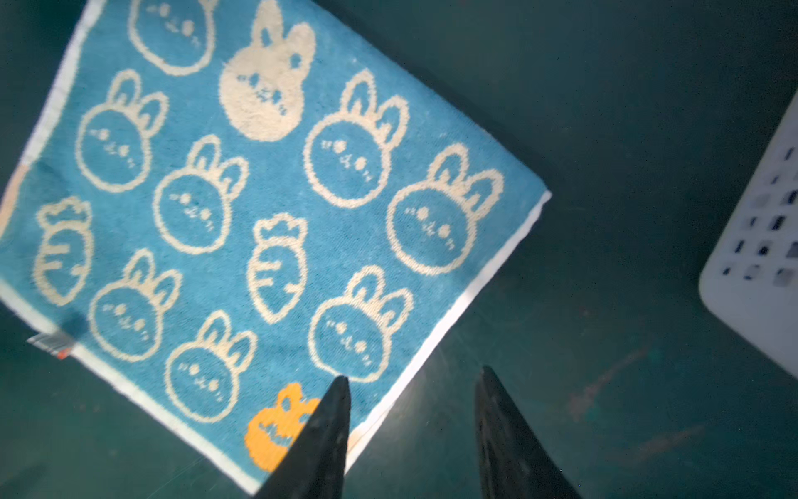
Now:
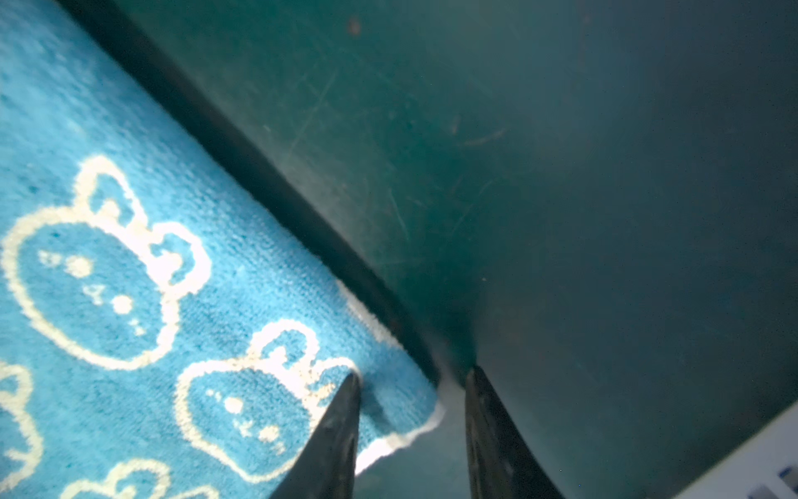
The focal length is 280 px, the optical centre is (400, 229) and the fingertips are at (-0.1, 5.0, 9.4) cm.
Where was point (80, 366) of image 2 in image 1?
[335, 209]
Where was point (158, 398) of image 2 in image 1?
[378, 220]
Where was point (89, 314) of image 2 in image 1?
[342, 173]
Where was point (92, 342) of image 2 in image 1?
[343, 191]
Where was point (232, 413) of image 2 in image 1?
[422, 219]
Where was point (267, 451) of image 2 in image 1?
[443, 246]
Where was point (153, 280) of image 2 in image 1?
[377, 143]
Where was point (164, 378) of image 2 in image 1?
[381, 206]
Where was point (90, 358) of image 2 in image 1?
[341, 202]
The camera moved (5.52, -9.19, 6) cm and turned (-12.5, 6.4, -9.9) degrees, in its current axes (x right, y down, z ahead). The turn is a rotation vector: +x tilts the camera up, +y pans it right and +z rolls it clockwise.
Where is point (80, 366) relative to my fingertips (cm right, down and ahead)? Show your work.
Same point in image 1: (335, 209)
Lens distortion: small
With the camera's turn undone = (335, 209) rotated by (12.5, -6.4, 9.9) degrees = (308, 129)
Shift in y = 129 - 366 = -237 px
Pixels from centre = 129 - 229 = -100 px
Depth = (focal length * move down - pixels from centre * move ahead) / shift = (280 * (-9.19) - (-100) * 6) / (-237) = (-2573.2 - (-600)) / (-237) = -1973.2 / (-237) = 8.3 cm
Right of the camera ≈ -9.5 cm
Down from the camera ≈ 3.8 cm
From the fingertips = (right, down, depth) - fingertips = (-9.5, 3.8, 8.3) - (-0.1, 5.0, 9.4) = (-9.4, -1.2, -1.1) cm
Would closing now pinch that exact spot? no
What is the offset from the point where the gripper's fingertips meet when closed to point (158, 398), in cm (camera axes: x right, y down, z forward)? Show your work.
Same point in image 1: (378, 220)
Lens distortion: small
With the camera's turn undone = (378, 220) rotated by (12.5, -6.4, 9.9) degrees = (352, 150)
Shift in y = 150 - 398 = -248 px
Pixels from centre = 150 - 229 = -79 px
Depth = (focal length * move down - pixels from centre * move ahead) / shift = (280 * (-9.19) - (-79) * 6) / (-248) = (-2573.2 - (-474)) / (-248) = -2099.2 / (-248) = 8.5 cm
Right of the camera ≈ -7.3 cm
Down from the camera ≈ 4.8 cm
From the fingertips = (right, down, depth) - fingertips = (-7.3, 4.8, 8.5) - (-0.1, 5.0, 9.4) = (-7.2, -0.2, -0.9) cm
Would closing now pinch that exact spot? no
